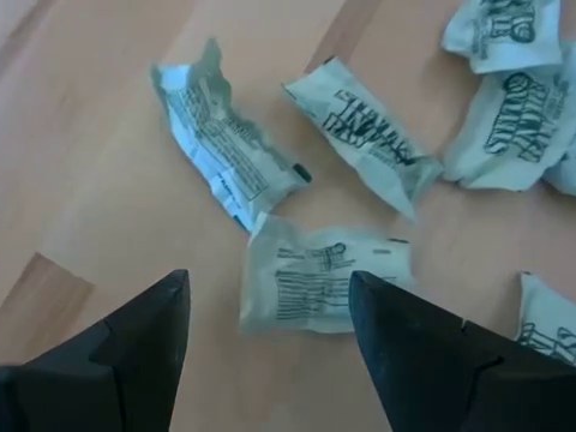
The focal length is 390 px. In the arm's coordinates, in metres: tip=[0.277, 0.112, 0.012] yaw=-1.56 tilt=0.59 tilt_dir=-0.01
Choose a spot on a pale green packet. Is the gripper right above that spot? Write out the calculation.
Pale green packet: pixel (529, 106)
Where the gripper would land: (270, 288)
Gap right in the picture ~ 0.084 m
Gap up in the picture ~ 0.056 m
Picture right, in the arm's axes = (cos(yaw), sin(yaw)) = (cos(-1.56), sin(-1.56)) = (0.011, -1.000)
Picture up, in the arm's axes = (-sin(yaw), cos(yaw)) = (1.000, 0.011)
Move = gap right * picture right + gap up * picture up = 0.084 * (0.011, -1.000) + 0.056 * (1.000, 0.011) = (0.057, -0.083) m
Target = tip + move = (0.277, 0.112) + (0.057, -0.083) = (0.334, 0.029) m
Length of the move = sqrt(0.057**2 + (-0.083)**2) = 0.101 m
Lined up (within 0.02 m)? 0.101 >= 0.02, so no
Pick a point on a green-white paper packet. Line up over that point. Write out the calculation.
Green-white paper packet: pixel (370, 139)
Where the gripper would land: (270, 288)
Gap right in the picture ~ 0.030 m
Gap up in the picture ~ 0.044 m
Picture right, in the arm's axes = (cos(yaw), sin(yaw)) = (cos(-1.56), sin(-1.56)) = (0.011, -1.000)
Picture up, in the arm's axes = (-sin(yaw), cos(yaw)) = (1.000, 0.011)
Move = gap right * picture right + gap up * picture up = 0.030 * (0.011, -1.000) + 0.044 * (1.000, 0.011) = (0.044, -0.030) m
Target = tip + move = (0.277, 0.112) + (0.044, -0.030) = (0.321, 0.082) m
Length of the move = sqrt(0.044**2 + (-0.030)**2) = 0.053 m
Lined up already (within 0.02 m)? 0.053 >= 0.02, so no
